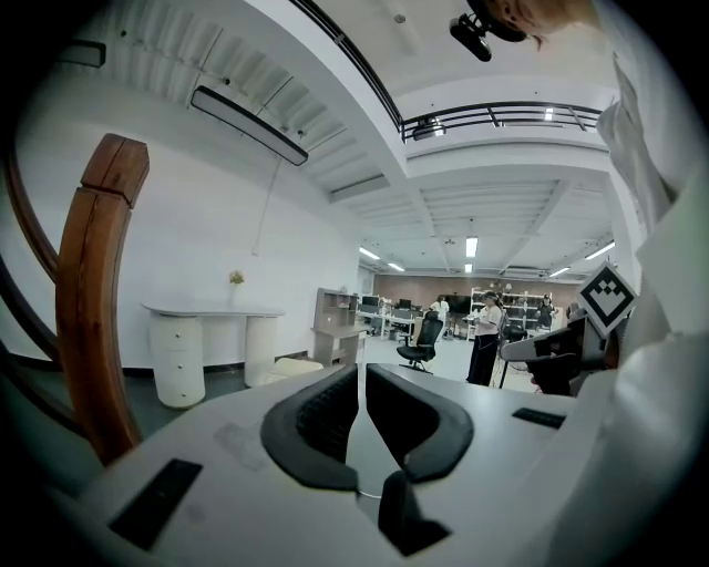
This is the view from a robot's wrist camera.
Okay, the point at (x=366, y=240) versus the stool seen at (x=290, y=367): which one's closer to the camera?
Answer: The stool seen at (x=290, y=367)
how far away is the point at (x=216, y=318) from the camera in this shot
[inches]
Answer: 51.3 in
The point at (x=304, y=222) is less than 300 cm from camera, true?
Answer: Yes
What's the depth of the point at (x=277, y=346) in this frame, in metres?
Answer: 1.868 m
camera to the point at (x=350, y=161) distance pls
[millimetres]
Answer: 1768 mm
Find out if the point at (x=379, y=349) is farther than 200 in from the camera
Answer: No
